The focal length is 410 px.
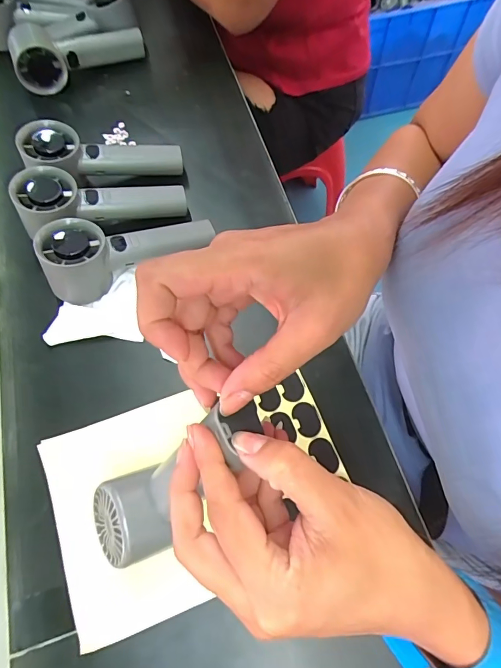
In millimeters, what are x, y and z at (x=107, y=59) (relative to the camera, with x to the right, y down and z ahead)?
(-178, -343, 514)

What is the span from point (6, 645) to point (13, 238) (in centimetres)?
34.4

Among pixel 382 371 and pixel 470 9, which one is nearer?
pixel 382 371

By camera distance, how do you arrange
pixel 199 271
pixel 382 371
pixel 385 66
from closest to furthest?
pixel 199 271, pixel 382 371, pixel 385 66

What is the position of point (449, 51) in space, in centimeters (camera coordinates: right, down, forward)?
(68.5, -97.4, 141.6)

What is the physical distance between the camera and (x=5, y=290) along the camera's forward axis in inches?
15.38

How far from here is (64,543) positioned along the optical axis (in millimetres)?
304

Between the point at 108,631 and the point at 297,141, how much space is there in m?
0.740

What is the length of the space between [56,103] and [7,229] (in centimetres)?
19.5

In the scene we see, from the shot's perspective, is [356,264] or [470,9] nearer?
[356,264]

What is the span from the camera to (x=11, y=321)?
1.240 ft

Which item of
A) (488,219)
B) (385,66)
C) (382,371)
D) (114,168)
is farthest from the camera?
(385,66)

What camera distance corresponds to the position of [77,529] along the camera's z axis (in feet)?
1.010

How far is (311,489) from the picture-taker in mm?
170

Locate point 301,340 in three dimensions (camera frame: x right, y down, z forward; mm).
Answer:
(23, 3, 183)

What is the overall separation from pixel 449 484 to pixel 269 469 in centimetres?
10.3

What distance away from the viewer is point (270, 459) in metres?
0.174

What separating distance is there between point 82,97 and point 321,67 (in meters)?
0.408

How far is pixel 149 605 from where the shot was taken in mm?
289

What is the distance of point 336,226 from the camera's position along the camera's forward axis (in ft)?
0.666

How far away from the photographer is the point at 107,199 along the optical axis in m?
0.398

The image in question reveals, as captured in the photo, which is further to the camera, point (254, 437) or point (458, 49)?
point (458, 49)

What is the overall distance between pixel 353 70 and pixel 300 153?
16.3 centimetres
